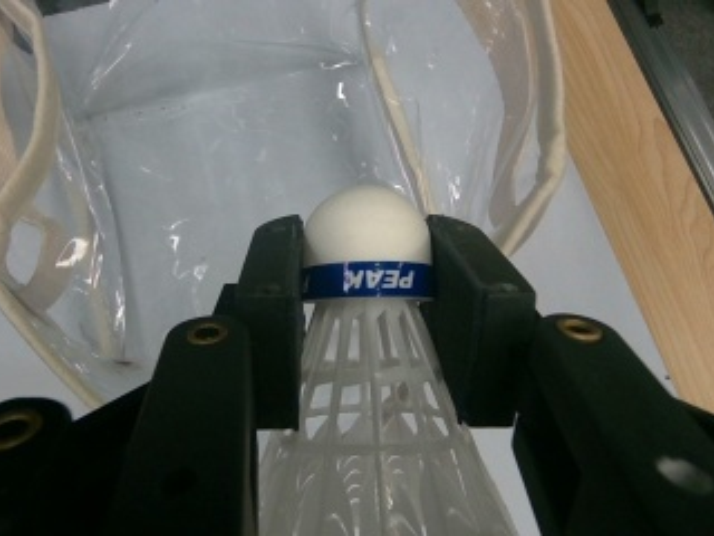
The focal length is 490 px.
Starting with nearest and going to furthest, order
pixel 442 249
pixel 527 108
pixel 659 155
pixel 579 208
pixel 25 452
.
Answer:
pixel 25 452 → pixel 442 249 → pixel 527 108 → pixel 579 208 → pixel 659 155

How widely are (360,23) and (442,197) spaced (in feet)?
0.506

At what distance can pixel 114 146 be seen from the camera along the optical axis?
356mm

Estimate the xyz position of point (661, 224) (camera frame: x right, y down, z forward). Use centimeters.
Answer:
(23.2, -3.3, 38.2)

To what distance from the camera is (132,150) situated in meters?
0.355

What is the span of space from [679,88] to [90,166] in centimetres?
126.6

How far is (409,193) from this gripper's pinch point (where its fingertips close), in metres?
0.255

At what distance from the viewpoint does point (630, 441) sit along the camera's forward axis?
58mm

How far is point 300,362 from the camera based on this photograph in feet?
0.302

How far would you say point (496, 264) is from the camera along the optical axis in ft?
0.308

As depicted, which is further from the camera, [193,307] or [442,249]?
[193,307]

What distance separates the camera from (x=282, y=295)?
81 millimetres

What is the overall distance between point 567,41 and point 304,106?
230 millimetres

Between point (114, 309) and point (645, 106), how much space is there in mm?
439

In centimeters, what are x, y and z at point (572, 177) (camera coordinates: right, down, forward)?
(15.9, -6.7, 36.7)

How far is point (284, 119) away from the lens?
0.367 meters

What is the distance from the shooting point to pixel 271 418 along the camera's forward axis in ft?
0.281

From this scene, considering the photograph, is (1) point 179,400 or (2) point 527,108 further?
(2) point 527,108

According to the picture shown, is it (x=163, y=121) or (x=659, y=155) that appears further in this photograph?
(x=659, y=155)

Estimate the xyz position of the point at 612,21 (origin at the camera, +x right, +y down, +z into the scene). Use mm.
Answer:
(216, -209, 422)

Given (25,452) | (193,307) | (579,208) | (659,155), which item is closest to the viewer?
(25,452)

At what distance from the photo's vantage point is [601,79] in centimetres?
40.8

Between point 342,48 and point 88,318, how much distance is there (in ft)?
0.901

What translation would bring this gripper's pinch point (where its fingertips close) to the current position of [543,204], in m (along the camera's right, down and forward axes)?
(0.052, -0.027, 0.031)

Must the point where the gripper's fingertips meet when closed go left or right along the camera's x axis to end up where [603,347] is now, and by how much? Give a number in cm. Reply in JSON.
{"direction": "right", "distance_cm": 3.6}

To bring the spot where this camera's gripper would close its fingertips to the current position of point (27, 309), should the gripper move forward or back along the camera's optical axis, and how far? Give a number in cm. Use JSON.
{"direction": "forward", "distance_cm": 3.7}

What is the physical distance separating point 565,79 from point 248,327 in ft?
1.345
